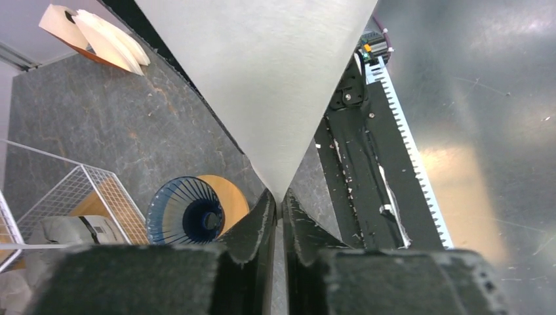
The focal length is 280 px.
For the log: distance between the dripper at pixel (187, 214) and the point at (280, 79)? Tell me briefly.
Around 13.1 inches.

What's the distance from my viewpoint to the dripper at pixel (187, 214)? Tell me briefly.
Around 14.9 inches.

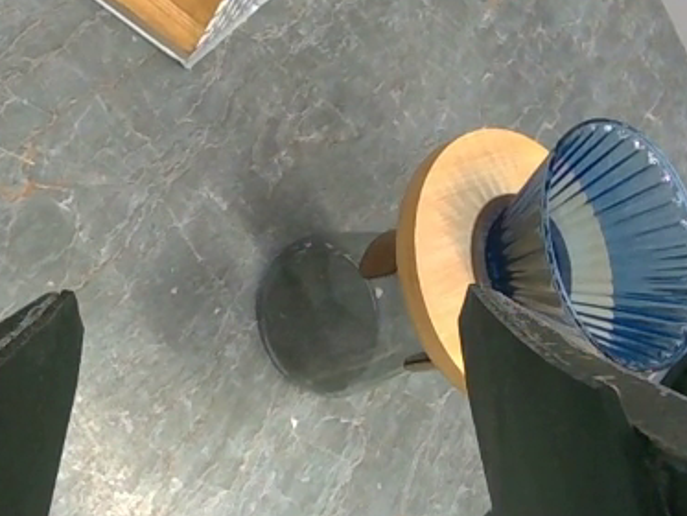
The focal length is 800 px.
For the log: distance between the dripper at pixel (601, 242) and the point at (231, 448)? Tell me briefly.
Around 8.0 inches.

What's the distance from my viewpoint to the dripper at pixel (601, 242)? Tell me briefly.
Around 13.8 inches.

